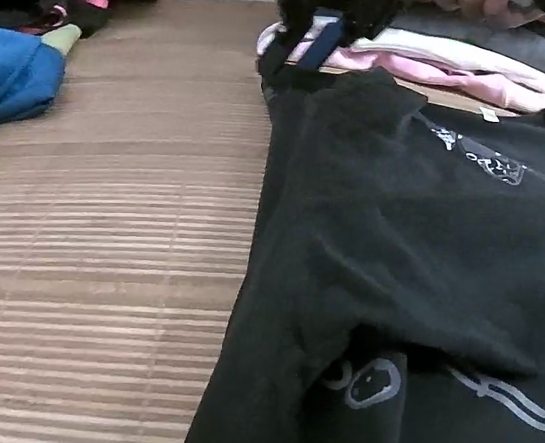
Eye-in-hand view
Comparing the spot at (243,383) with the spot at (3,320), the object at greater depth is the spot at (3,320).
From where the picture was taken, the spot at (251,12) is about sixty-five centimetres away.
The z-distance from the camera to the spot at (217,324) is twenty centimetres.
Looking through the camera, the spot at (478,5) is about thirty centimetres away.
